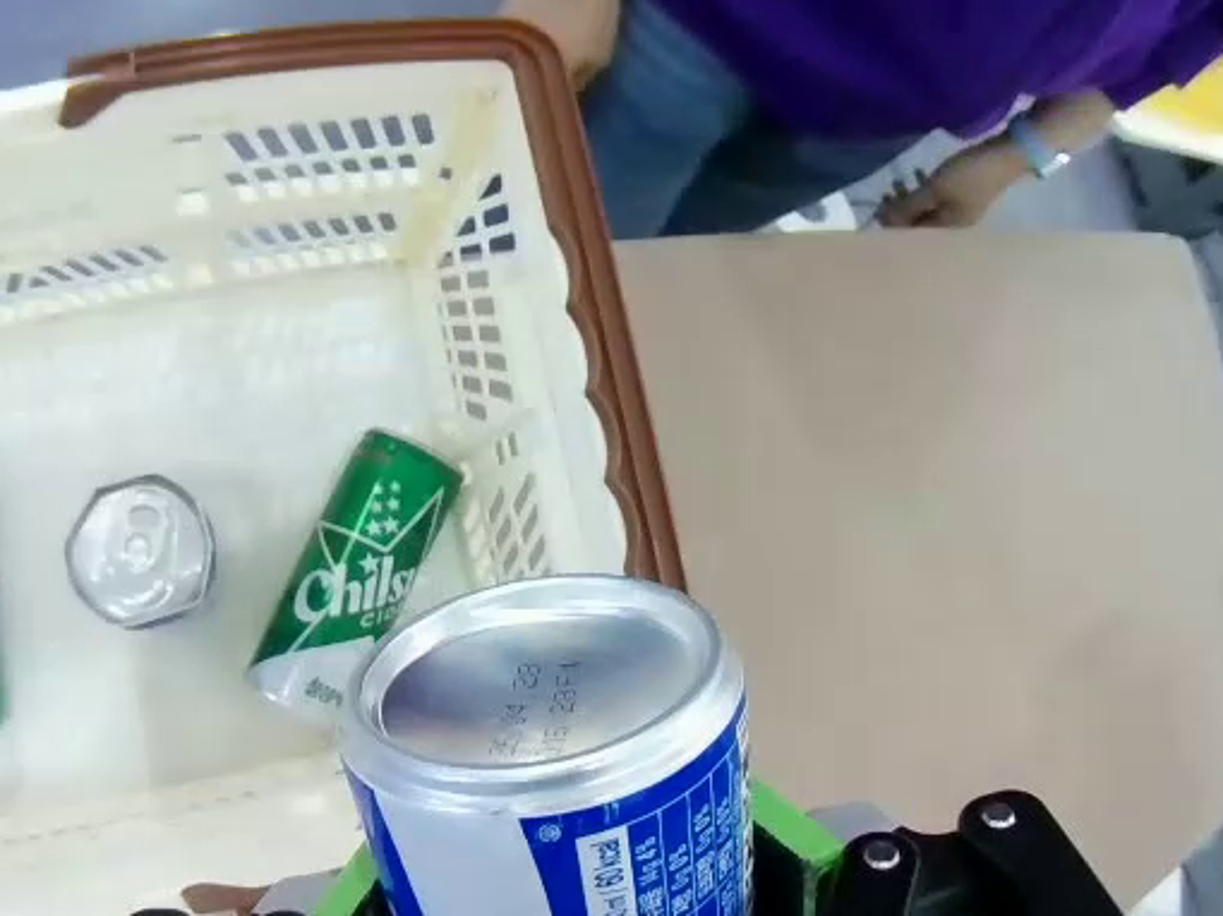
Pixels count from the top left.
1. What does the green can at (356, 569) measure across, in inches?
Side to side, the width of the green can at (356, 569) is about 2.0 in.
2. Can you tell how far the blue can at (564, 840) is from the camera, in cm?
From the lens, the blue can at (564, 840) is about 8.6 cm away.
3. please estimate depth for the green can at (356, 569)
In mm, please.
Relative to the camera, the green can at (356, 569) sits at a depth of 371 mm.
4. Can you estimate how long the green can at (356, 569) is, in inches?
The overall length of the green can at (356, 569) works out to 5.0 in.
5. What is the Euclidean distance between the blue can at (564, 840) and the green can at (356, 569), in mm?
The distance separating the blue can at (564, 840) and the green can at (356, 569) is roughly 296 mm.
